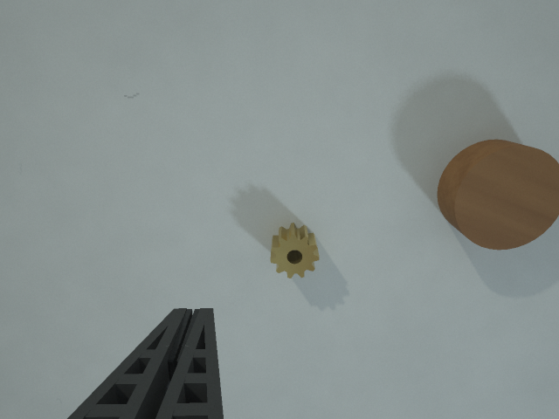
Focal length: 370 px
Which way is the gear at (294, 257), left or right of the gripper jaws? right
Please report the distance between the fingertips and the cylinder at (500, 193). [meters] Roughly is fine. about 0.15 metres
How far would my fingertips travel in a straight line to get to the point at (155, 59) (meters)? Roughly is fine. about 0.12 metres
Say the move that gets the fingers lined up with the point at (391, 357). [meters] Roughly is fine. right: 0.10 metres, then down: 0.09 metres
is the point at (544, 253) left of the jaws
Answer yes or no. no
